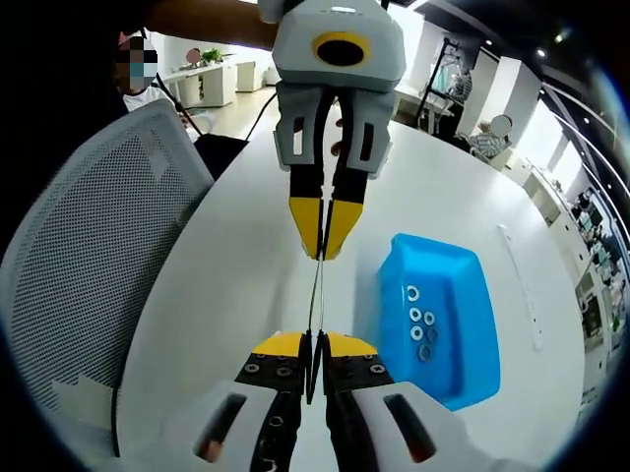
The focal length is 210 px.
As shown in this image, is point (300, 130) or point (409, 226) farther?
point (409, 226)

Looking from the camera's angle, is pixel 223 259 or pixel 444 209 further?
pixel 444 209

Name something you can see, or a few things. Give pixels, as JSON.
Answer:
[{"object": "tweezers", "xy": [318, 293]}]

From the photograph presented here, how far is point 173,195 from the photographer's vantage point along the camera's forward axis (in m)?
0.227

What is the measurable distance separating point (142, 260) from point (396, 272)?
0.281 metres

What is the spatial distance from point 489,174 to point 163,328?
0.954 m

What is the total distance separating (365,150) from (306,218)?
0.199 feet

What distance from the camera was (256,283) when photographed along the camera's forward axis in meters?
0.197

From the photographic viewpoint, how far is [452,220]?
1.023ft

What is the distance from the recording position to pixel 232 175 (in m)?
0.295

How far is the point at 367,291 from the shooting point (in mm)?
208

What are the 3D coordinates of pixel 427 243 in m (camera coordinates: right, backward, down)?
(0.116, -0.194, 0.003)

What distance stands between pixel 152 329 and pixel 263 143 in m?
0.367

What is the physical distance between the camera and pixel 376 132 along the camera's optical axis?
12.0cm

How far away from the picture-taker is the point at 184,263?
0.195 m

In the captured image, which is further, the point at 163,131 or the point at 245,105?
the point at 245,105

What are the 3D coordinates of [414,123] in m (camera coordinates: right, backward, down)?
(0.994, -1.680, -1.182)

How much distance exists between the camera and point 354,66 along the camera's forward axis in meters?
0.083
